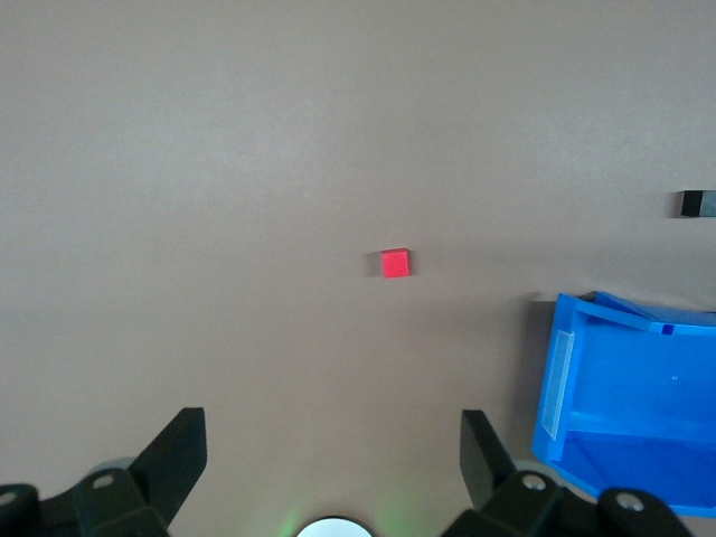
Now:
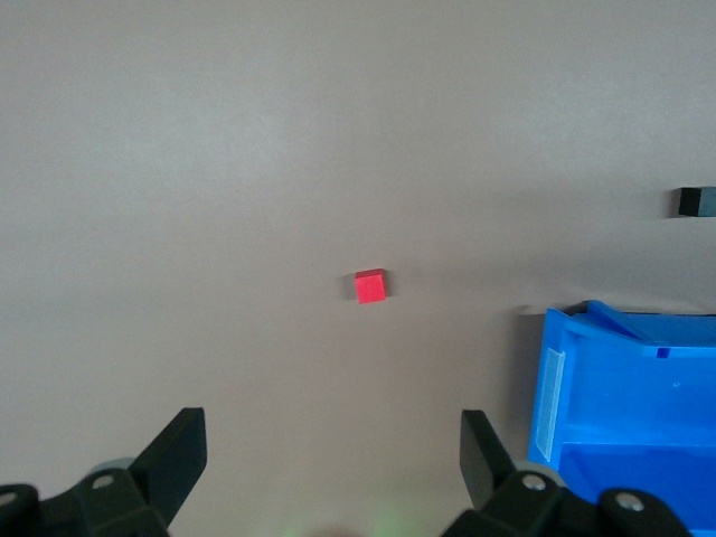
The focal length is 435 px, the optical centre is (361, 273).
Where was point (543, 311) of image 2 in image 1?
[554, 298]
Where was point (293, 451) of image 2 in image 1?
[306, 424]
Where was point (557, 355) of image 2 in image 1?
[567, 335]
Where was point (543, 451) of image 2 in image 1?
[549, 430]
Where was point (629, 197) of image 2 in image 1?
[637, 196]
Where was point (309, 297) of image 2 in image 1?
[335, 271]
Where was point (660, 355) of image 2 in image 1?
[665, 331]
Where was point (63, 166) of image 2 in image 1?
[116, 133]
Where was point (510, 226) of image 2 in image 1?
[527, 216]
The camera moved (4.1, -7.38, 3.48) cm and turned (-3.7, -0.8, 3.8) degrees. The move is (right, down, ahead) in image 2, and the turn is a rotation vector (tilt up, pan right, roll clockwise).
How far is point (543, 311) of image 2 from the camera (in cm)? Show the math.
Same point in image 1: (554, 298)
Lens distortion: small
Without the rotation = (554, 298) rotated by (3.7, 0.8, -3.8) degrees = (561, 257)
Shift in y = 257 - 311 = -54 px
Pixels from centre = 257 - 273 = -16 px
Depth = (focal length × move down - pixels from centre × move ahead) / shift = (435 × (-7.38) - (-16) × 3.48) / (-54) = (-3210.3 - (-55.68)) / (-54) = -3154.62 / (-54) = 58.4 cm
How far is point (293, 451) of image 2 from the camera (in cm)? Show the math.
Same point in image 1: (306, 424)
Lens distortion: small
Without the rotation = (306, 424) rotated by (3.7, 0.8, -3.8) degrees = (322, 396)
Shift in y = 396 - 451 = -55 px
Pixels from centre = 396 - 273 = 123 px
Depth = (focal length × move down - pixels from centre × move ahead) / shift = (435 × (-7.38) - 123 × 3.48) / (-55) = (-3210.3 - 428.04) / (-55) = -3638.34 / (-55) = 66.2 cm
